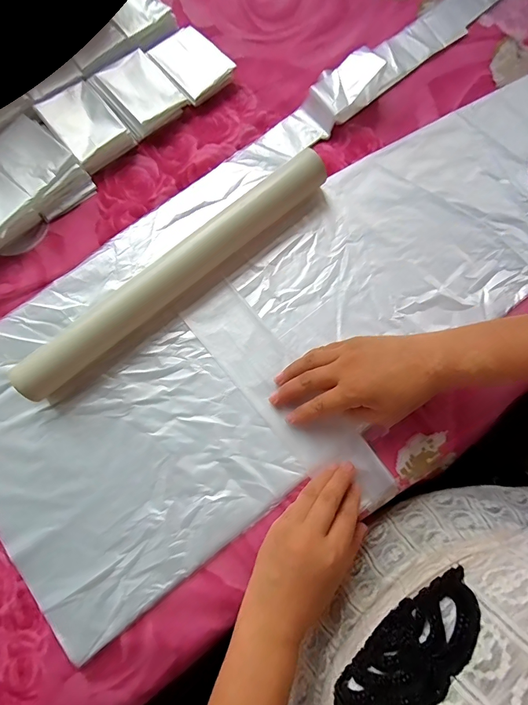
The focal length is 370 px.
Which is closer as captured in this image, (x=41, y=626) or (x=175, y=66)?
(x=41, y=626)

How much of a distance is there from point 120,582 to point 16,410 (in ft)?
0.624

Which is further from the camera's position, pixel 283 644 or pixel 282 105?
pixel 282 105

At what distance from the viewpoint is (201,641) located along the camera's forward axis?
1.089ft

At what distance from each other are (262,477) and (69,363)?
0.700ft

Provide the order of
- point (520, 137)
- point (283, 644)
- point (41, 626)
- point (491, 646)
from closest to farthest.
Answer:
point (491, 646), point (283, 644), point (41, 626), point (520, 137)

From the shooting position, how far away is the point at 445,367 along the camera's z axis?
296mm

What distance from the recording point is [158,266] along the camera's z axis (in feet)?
1.281

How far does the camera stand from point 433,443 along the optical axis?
35.6cm

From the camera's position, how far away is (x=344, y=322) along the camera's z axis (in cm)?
37.6

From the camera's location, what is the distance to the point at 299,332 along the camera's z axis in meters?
0.375

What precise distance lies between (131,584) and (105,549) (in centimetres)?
3.8

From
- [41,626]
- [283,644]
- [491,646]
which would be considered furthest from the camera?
[41,626]

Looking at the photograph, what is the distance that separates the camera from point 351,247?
391 mm

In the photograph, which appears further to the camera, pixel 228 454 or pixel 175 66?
pixel 175 66

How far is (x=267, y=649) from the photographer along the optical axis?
27.6cm

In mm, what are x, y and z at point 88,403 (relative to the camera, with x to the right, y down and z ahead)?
(-173, 50, 368)

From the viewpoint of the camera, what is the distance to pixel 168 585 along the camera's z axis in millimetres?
332

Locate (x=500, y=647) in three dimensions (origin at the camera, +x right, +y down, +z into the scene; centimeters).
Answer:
(11.9, 14.8, 18.7)

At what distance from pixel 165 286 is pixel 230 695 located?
13.57 inches

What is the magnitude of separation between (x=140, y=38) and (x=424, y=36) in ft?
1.057

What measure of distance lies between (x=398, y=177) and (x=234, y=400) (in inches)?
11.59

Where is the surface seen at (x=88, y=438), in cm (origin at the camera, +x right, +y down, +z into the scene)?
(-17.0, 8.3, 36.2)
